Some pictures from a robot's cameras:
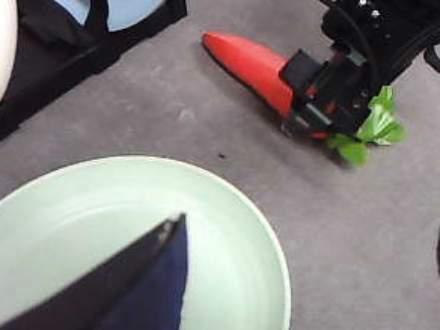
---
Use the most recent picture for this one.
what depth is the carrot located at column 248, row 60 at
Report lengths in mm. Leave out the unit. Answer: 515
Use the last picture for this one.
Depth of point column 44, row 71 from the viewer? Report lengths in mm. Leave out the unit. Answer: 519
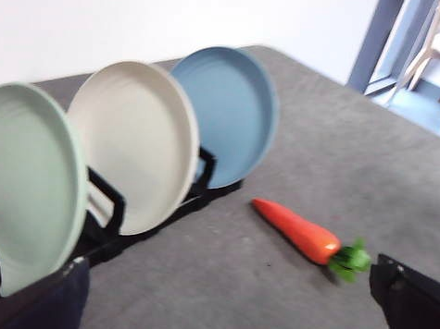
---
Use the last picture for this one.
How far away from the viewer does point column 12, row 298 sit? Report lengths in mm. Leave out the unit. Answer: 83
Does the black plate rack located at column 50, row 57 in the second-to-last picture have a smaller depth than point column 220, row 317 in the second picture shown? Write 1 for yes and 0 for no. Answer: 0
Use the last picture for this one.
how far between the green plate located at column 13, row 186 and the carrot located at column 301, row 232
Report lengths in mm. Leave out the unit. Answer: 340
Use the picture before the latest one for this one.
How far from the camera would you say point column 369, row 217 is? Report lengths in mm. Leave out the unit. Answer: 460
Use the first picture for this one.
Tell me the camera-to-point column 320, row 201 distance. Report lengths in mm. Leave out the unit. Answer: 469
